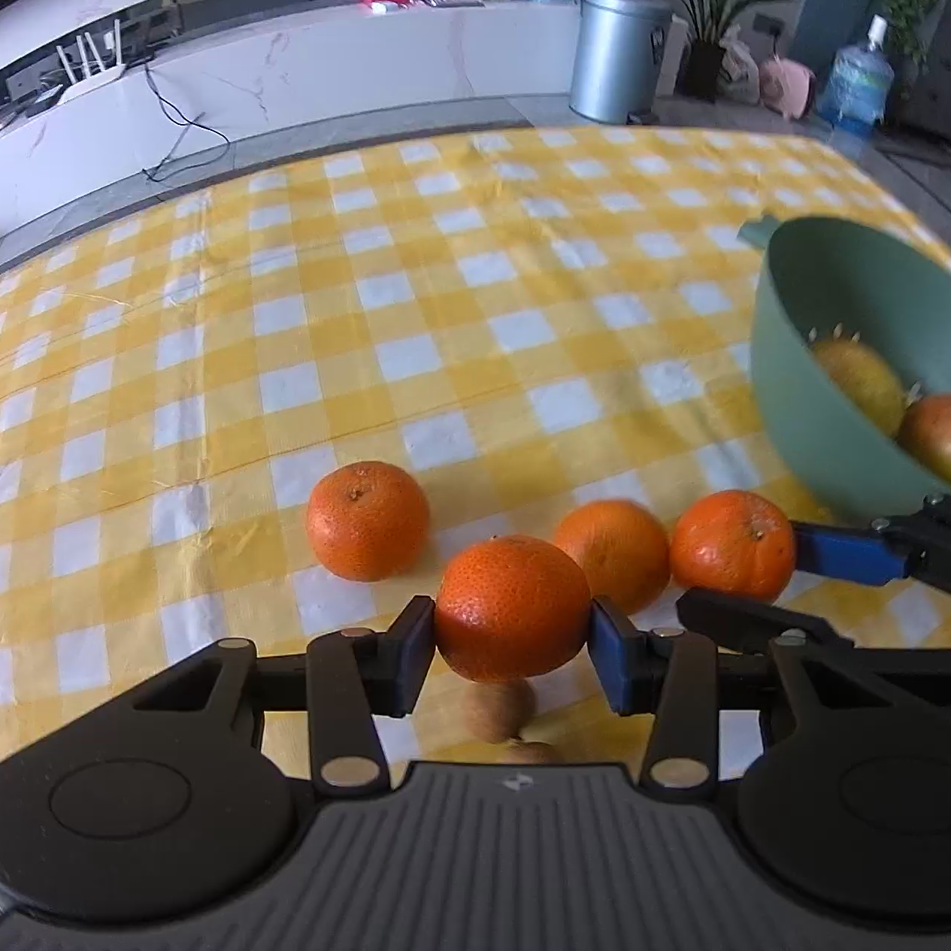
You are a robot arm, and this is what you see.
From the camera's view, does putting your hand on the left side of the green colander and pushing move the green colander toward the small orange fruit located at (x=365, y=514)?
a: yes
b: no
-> b: no
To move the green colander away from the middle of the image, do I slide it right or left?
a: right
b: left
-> a: right
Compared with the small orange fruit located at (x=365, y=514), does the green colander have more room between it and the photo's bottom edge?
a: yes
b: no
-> a: yes
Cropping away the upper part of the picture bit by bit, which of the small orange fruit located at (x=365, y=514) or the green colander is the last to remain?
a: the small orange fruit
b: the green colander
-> a: the small orange fruit
